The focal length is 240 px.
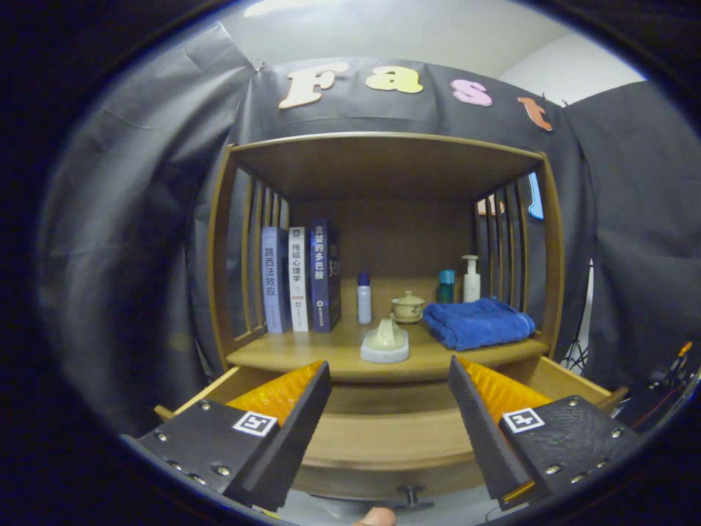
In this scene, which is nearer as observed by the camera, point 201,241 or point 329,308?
point 329,308

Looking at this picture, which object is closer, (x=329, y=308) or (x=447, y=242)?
(x=329, y=308)

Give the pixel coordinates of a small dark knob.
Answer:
[410,498]

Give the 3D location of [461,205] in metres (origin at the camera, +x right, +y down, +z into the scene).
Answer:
(0.320, -0.199, 0.631)

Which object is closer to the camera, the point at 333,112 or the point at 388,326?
the point at 388,326

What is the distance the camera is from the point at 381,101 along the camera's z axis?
2.252ft

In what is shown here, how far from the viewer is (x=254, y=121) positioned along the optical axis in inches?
27.14

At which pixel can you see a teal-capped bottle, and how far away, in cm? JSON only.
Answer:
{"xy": [446, 286], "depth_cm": 55.0}

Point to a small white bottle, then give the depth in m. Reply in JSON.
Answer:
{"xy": [364, 297], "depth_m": 0.554}

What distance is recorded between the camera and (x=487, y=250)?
1.837 ft

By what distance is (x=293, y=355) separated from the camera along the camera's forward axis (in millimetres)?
359

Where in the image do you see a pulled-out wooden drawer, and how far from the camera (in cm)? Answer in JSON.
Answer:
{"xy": [387, 438], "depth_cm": 24.7}

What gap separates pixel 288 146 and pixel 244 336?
38.6cm

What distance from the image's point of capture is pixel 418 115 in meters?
0.678

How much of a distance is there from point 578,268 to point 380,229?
0.851m

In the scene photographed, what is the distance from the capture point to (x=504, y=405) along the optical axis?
6.8 centimetres

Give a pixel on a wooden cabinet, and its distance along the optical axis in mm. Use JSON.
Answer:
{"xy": [387, 157], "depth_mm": 396}

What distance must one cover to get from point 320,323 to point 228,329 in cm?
20.3

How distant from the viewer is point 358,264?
65.4 cm

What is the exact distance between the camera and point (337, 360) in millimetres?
340

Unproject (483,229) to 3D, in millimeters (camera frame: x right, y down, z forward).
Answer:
(366, -112, 591)

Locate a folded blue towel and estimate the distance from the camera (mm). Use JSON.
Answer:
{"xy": [477, 323], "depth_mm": 342}

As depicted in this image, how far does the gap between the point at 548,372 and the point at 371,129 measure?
0.879 m
